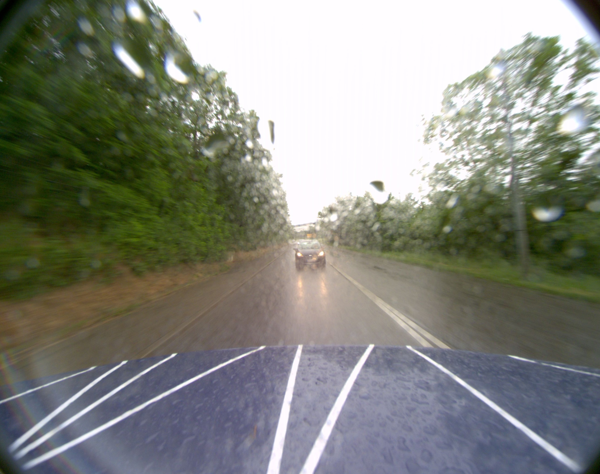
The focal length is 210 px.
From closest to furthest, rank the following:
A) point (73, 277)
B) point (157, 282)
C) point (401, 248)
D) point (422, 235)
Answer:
point (73, 277) → point (157, 282) → point (422, 235) → point (401, 248)

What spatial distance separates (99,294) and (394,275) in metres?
9.52

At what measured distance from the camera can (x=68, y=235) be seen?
19.9 ft

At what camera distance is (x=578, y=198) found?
6545 mm

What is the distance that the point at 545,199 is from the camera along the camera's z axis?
23.0ft

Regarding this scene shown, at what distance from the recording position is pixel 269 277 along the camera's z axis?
9.45m

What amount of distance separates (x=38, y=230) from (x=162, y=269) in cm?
304

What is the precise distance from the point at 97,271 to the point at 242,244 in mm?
12397

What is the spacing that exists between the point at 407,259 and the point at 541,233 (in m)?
5.59

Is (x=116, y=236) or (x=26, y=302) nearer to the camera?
(x=26, y=302)

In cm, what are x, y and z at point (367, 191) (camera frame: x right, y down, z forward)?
(769, -559, 2440)

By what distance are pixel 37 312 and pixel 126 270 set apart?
2285mm

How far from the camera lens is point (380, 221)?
20.0 m

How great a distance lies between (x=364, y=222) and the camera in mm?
24880

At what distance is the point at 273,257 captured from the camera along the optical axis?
19210 millimetres

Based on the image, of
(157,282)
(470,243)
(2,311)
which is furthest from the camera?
(470,243)

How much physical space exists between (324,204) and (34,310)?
5180 cm

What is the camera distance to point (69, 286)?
4.51 meters

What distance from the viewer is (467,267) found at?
9623mm

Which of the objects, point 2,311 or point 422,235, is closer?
point 2,311

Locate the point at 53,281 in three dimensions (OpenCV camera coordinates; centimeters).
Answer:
(-500, 84, 425)

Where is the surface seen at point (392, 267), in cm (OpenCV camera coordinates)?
(478, 148, 1100)

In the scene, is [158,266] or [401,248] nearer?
[158,266]
